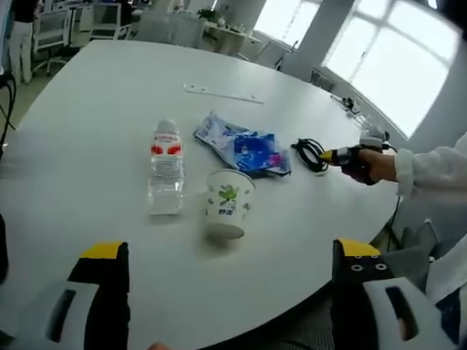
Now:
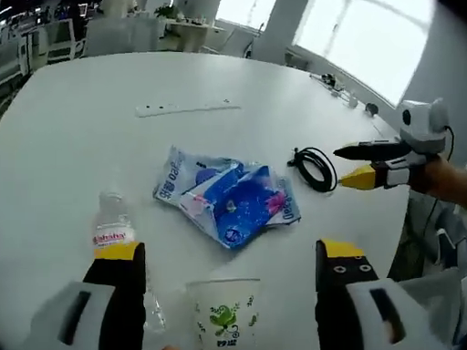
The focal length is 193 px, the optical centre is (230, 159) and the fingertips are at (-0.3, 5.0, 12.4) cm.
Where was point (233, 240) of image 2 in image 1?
[242, 167]
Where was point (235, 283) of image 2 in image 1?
[240, 176]
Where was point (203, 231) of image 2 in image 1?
[224, 160]
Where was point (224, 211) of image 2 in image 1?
[240, 152]
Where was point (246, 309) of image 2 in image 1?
[243, 195]
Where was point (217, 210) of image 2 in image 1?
[236, 147]
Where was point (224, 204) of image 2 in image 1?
[241, 147]
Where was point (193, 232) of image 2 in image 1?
[217, 162]
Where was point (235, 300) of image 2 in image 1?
[238, 185]
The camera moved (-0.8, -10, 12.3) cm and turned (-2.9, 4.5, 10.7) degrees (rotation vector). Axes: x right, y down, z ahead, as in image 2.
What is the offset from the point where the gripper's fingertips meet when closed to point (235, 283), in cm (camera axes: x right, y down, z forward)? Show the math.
Match in image 1: (240, 176)
Lens distortion: too large to triangulate
Depth ≈ 14.4 cm
Right of the camera ≈ 0.4 cm
Down from the camera ≈ 10.9 cm
From the fingertips = (right, down, depth) - fingertips = (0.4, 10.9, 14.4) - (-0.3, 5.0, 12.4) = (0.7, 5.9, 2.0) cm
If I closed now, would that point be between the fingertips? no
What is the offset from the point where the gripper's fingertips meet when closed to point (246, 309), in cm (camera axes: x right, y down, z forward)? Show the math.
Match in image 1: (243, 195)
Lens distortion: too large to triangulate
Depth ≈ 13.2 cm
Right of the camera ≈ 1.4 cm
Down from the camera ≈ 13.2 cm
From the fingertips = (right, down, depth) - fingertips = (1.4, 13.2, 13.2) - (-0.3, 5.0, 12.4) = (1.7, 8.2, 0.8) cm
If I closed now, would that point be between the fingertips? no
